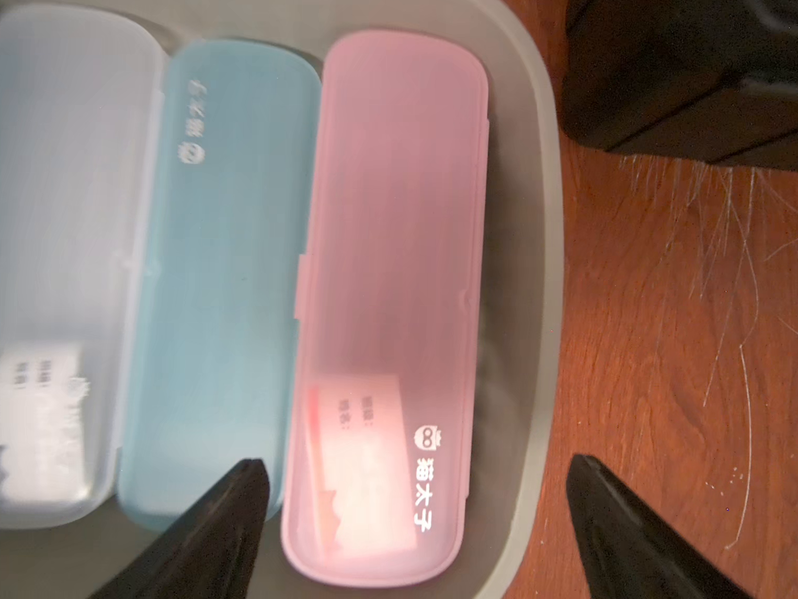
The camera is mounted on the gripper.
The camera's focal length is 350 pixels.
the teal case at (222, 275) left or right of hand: left
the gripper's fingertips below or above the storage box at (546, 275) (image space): below
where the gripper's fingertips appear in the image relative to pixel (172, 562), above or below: above
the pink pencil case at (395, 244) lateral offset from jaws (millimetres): 15 to the left
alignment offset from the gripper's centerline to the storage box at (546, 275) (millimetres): 46 to the right / 29 up
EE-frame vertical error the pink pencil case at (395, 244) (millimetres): 34 up
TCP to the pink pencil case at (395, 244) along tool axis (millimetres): 80
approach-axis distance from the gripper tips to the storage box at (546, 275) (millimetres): 62
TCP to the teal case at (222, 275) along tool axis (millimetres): 84
